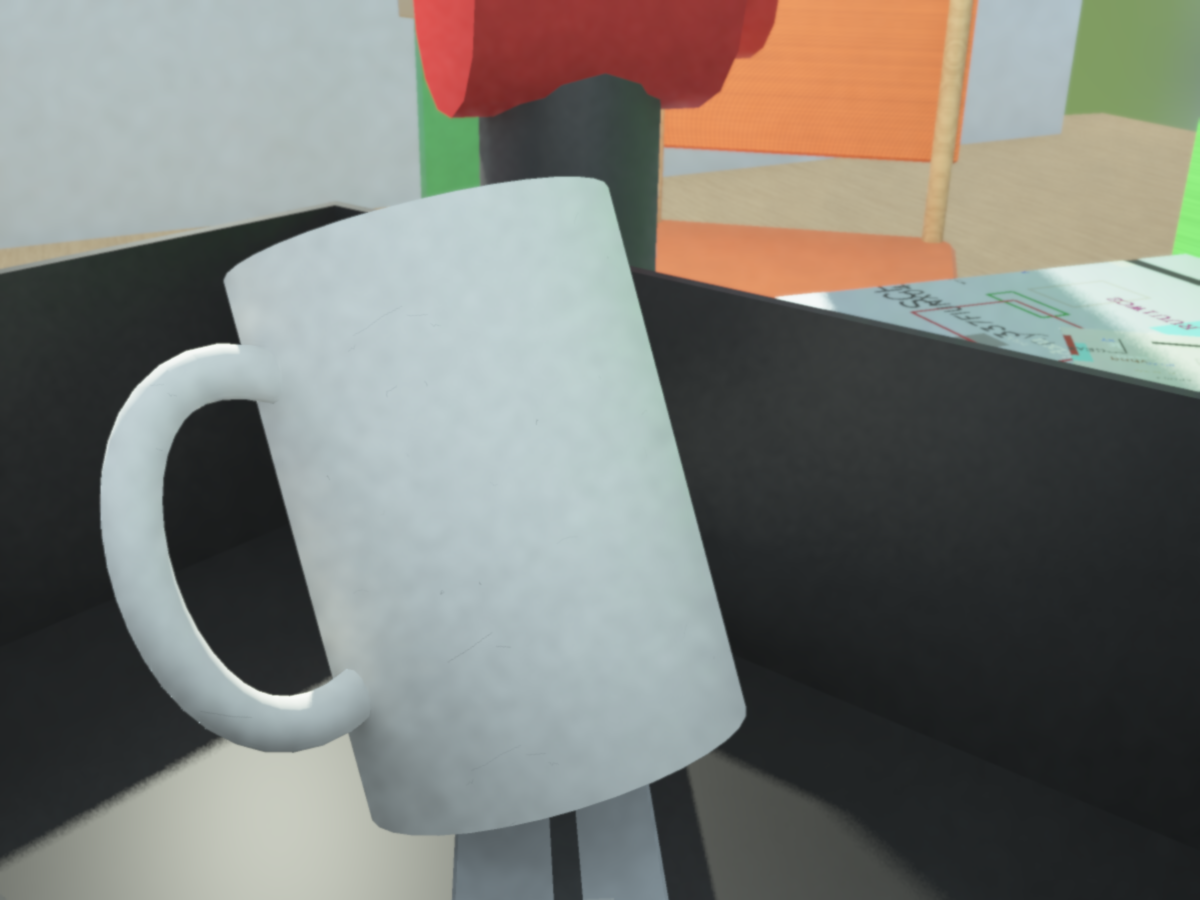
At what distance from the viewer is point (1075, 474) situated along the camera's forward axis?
30.8 centimetres

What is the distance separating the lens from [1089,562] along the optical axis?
0.313 meters

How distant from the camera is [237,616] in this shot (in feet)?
1.360

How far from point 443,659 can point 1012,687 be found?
0.183m

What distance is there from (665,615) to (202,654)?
0.269 ft

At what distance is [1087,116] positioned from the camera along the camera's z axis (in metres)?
5.854

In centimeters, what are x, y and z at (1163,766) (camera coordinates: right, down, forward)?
(14.3, 8.0, 31.7)

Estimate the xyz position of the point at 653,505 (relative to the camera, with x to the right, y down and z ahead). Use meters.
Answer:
(0.010, 0.010, 0.234)

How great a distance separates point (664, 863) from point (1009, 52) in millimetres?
5299

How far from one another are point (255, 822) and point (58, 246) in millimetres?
3408

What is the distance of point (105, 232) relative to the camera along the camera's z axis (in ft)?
11.377

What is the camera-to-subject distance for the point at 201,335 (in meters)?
0.424

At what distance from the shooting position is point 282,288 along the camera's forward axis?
22.4cm

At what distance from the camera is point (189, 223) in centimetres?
357.9

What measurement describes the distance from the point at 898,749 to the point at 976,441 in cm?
9.3

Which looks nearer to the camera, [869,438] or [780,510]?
[869,438]

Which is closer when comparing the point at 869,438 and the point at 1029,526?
the point at 1029,526

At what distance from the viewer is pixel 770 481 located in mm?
368

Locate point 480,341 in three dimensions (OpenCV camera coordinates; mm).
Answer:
(-21, -19, 218)

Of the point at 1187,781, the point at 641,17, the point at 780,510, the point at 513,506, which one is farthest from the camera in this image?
the point at 641,17

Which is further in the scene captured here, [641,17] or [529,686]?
[641,17]

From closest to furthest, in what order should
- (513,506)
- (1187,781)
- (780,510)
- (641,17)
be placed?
(513,506), (1187,781), (780,510), (641,17)

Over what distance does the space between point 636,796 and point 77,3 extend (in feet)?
11.428
